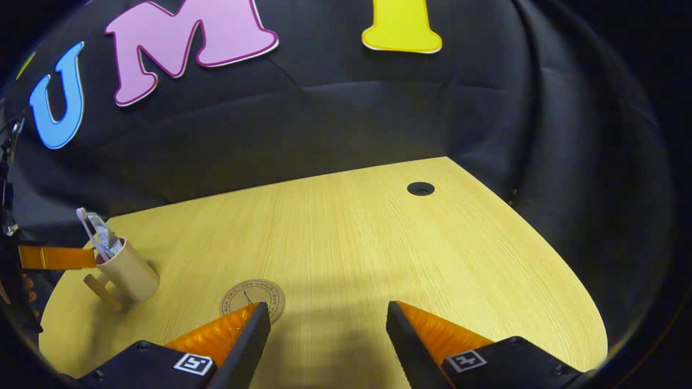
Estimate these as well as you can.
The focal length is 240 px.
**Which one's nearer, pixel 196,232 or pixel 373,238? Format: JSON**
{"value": "pixel 373,238"}

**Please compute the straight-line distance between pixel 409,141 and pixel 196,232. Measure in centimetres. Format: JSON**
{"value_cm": 50.8}

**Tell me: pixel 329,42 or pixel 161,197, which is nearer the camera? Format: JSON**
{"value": "pixel 329,42"}

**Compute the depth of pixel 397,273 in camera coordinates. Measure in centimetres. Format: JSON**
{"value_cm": 27.5}

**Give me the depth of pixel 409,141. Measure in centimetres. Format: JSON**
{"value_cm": 51.4}

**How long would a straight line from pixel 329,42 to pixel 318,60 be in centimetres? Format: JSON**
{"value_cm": 4.5}

